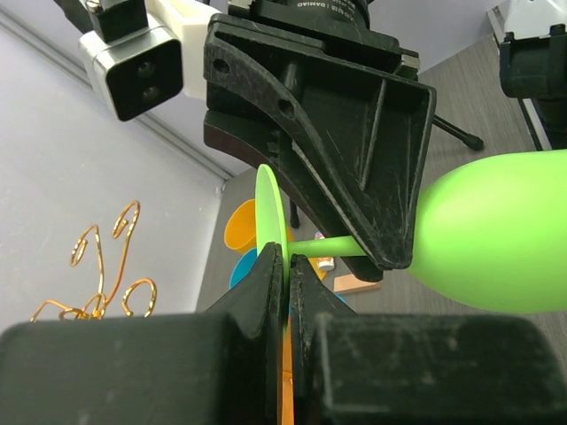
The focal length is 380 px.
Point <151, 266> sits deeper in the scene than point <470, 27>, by 147 mm.
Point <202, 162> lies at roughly 1045 mm from the camera.
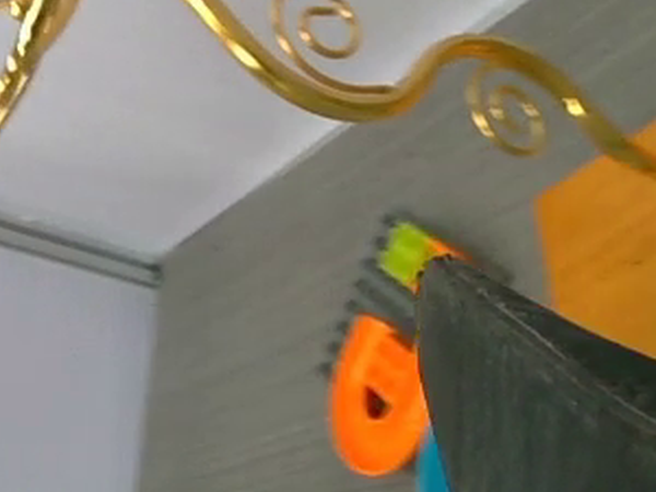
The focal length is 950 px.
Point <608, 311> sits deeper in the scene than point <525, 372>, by 357 mm.
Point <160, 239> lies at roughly 999 mm from the camera.
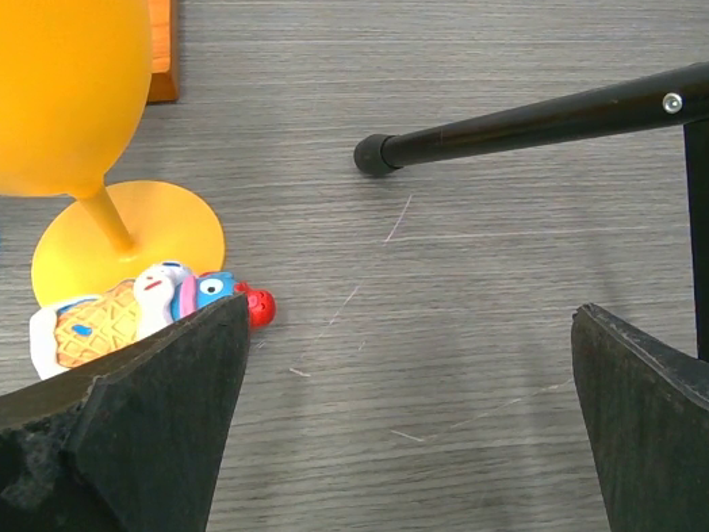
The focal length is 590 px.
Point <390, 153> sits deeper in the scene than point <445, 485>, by 37 mm.
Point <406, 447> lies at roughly 212 mm from the camera.
